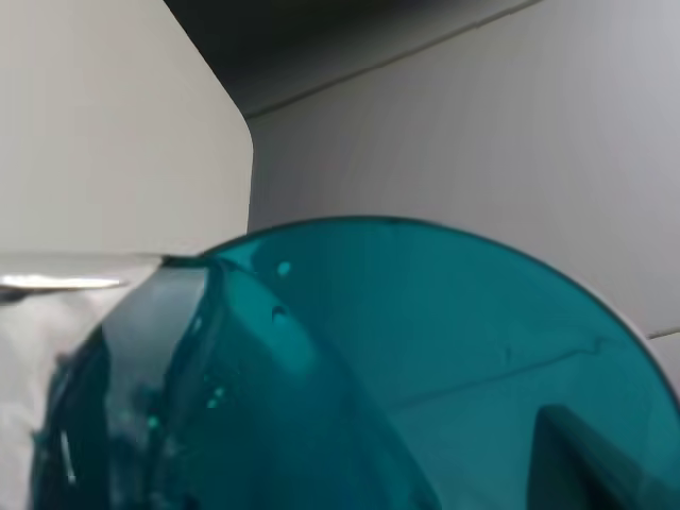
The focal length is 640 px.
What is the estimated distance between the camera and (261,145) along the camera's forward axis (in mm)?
671

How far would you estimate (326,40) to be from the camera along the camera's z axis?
0.69 m

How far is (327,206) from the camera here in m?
0.61

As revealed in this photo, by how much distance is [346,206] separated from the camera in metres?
0.60

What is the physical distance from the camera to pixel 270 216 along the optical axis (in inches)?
24.56

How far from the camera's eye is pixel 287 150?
0.66 meters

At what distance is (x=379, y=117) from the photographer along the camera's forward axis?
2.079 ft

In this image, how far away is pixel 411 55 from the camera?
65.1 cm
